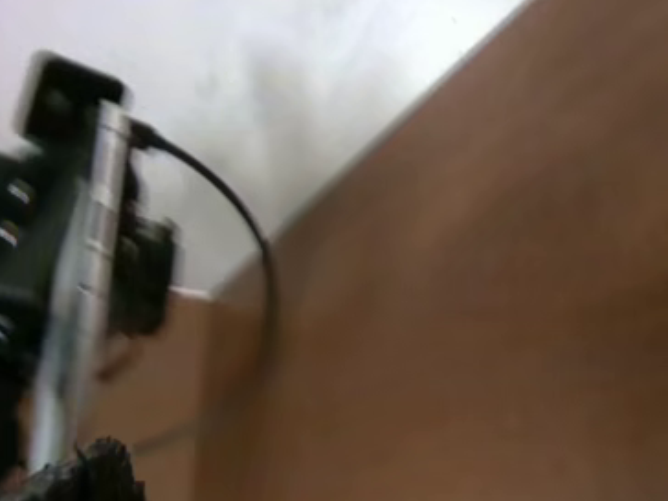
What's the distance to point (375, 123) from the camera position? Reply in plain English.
Seen from the camera, point (375, 123) lies at a depth of 0.623 metres.

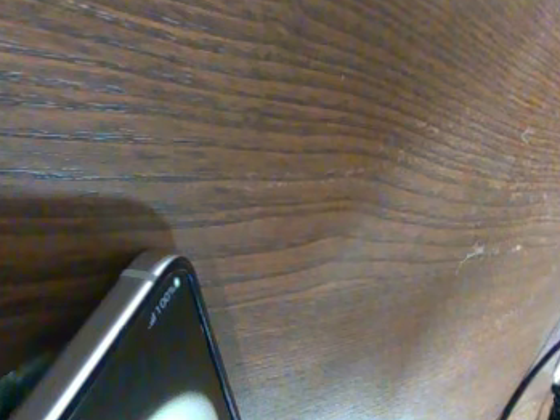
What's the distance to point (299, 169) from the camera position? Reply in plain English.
Seen from the camera, point (299, 169) lies at a depth of 0.123 metres.

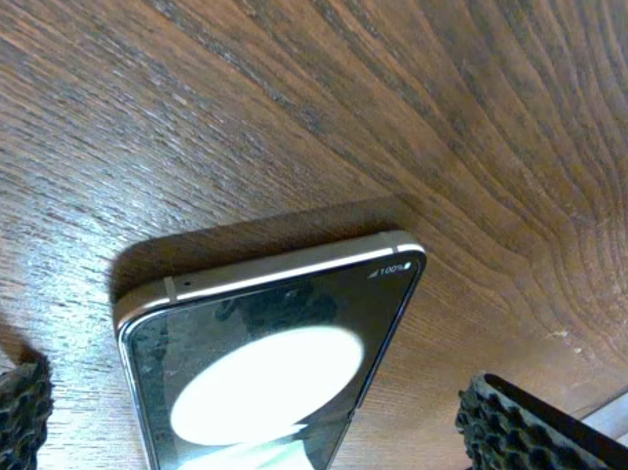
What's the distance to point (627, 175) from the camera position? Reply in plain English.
Seen from the camera, point (627, 175) lies at a depth of 0.142 metres.

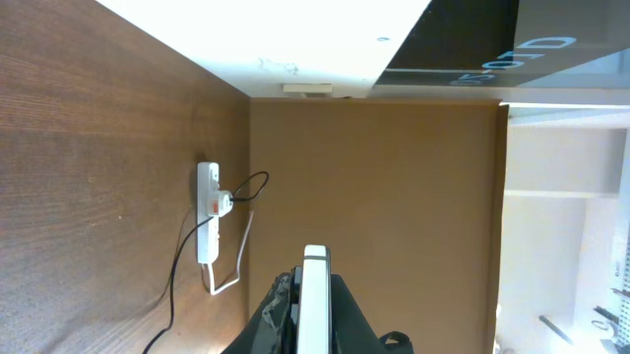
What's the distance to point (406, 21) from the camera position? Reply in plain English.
Seen from the camera, point (406, 21) lies at a depth of 0.384 metres.

